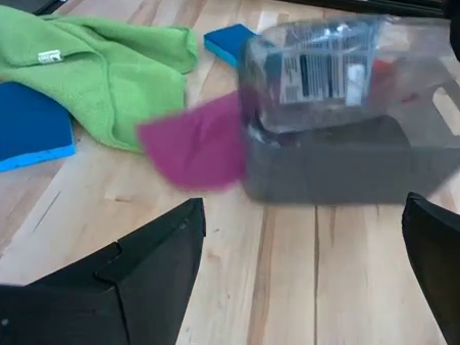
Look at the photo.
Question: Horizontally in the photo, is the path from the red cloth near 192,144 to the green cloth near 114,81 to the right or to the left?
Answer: left

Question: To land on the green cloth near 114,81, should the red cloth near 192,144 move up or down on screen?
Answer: up

